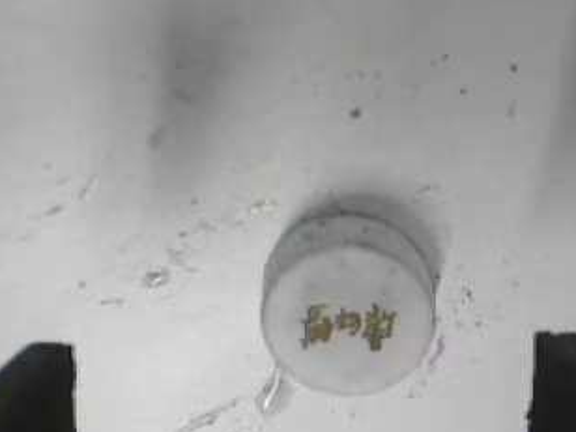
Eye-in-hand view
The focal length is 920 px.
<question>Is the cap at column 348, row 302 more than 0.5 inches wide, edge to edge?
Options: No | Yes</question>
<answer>Yes</answer>
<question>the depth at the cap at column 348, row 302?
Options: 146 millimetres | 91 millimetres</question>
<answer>146 millimetres</answer>
